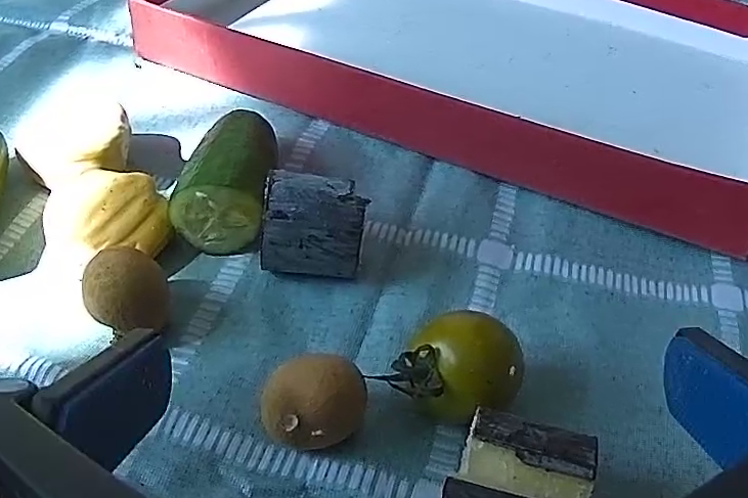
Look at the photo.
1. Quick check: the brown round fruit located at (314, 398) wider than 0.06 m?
Nope
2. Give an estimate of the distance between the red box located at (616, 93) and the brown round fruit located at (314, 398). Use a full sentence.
The straight-line distance between the red box located at (616, 93) and the brown round fruit located at (314, 398) is 0.246 m.
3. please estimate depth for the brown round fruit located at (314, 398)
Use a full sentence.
From the viewpoint of this photo, the brown round fruit located at (314, 398) is 0.198 m away.
